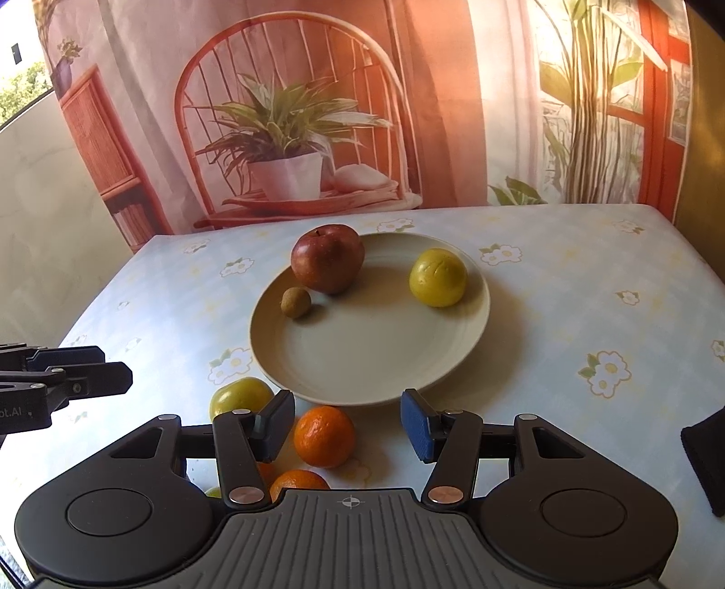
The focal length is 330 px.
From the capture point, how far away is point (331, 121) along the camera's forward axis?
18.04 inches

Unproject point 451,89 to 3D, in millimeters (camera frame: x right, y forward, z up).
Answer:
(152, 391, 325)

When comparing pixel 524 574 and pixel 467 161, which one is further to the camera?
pixel 467 161

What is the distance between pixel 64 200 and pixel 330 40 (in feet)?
2.950

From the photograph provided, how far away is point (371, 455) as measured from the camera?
20.6 centimetres

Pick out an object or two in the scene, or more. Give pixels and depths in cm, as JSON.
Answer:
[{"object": "orange mandarin", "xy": [324, 436], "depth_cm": 18.8}]

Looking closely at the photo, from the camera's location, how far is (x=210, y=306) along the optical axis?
36.6 centimetres

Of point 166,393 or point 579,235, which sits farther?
point 579,235

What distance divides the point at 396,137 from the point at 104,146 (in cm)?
62.9

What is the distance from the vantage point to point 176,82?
1.430 feet

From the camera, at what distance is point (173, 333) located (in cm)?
34.5

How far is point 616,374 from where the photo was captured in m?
0.192

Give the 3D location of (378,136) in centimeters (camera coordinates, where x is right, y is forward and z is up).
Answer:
(5.0, 46.5, 27.4)

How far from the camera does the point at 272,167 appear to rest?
542mm

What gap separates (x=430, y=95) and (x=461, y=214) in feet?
0.631

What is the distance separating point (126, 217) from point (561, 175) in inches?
36.43

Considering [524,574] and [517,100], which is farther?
[517,100]

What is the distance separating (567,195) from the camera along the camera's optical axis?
454 millimetres
